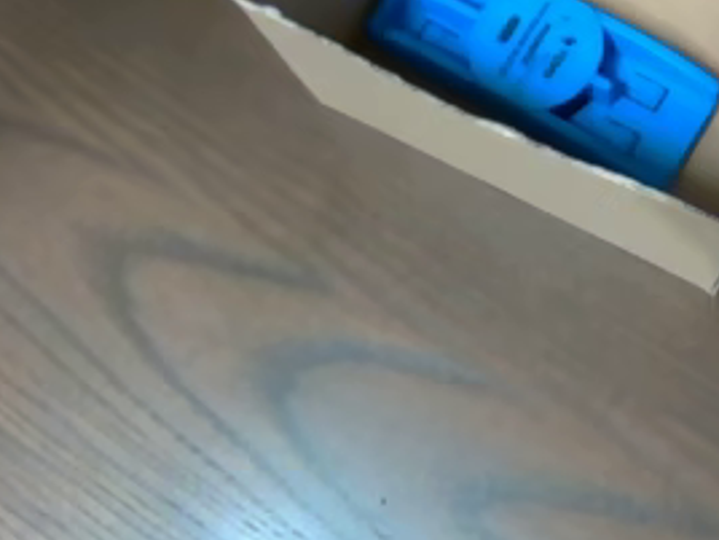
am i right that point (x=454, y=450) is further from camera than point (x=138, y=87) -> no
Please report the distance between the lens and point (x=317, y=73). -> 34.9 centimetres from the camera.
For this image, determine the depth of point (x=253, y=495). -> It's about 37.1 centimetres away.
